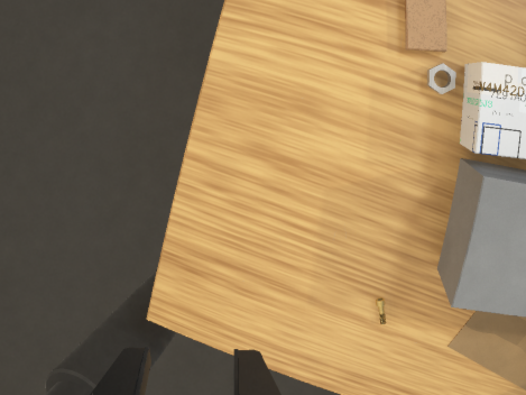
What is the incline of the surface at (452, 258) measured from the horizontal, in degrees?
90 deg
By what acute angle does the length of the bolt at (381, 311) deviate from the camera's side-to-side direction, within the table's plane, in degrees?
76 deg
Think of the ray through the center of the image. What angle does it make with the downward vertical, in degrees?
19 deg
